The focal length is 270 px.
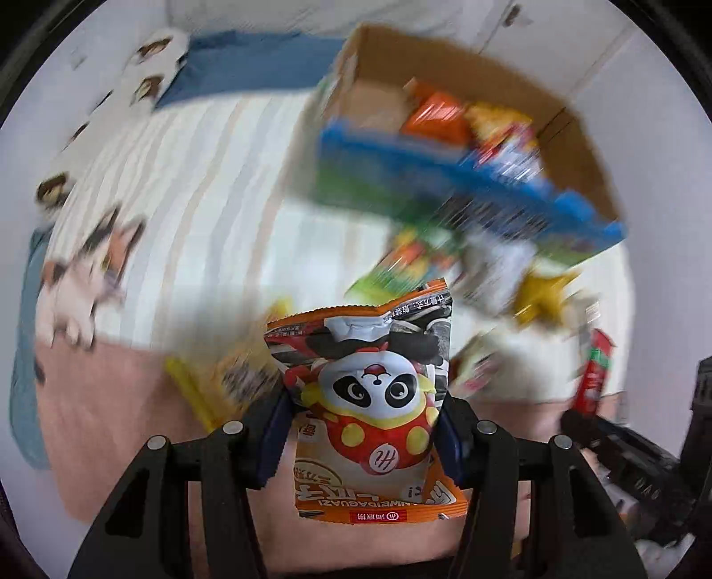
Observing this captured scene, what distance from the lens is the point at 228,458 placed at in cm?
6.1

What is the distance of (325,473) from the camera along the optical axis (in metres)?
0.087

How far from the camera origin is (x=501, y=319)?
25.8cm

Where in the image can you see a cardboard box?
(574, 147)

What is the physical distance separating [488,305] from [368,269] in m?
0.130

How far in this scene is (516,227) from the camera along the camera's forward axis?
0.260 m

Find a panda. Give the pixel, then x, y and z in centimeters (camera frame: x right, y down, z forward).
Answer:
(370, 388), at (0.5, 2.9, 8.9)

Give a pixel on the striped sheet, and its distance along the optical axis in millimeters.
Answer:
[200,201], 225 millimeters

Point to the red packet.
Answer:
(594,379)

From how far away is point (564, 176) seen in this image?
0.940 ft

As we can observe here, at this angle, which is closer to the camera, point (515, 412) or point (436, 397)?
point (436, 397)

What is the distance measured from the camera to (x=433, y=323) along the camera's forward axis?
0.304 ft

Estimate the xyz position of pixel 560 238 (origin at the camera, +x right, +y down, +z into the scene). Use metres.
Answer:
(0.246, -0.077, 0.255)

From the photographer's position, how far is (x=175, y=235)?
213 mm

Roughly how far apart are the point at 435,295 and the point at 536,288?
23.9 centimetres

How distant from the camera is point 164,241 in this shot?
209 mm

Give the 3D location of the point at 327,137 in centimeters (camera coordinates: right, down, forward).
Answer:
(-2.3, -12.9, 18.4)

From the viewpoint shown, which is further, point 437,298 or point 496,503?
point 437,298

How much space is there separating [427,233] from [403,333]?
0.202 metres

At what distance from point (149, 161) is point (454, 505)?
1.324 feet

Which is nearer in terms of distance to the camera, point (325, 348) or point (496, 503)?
point (496, 503)
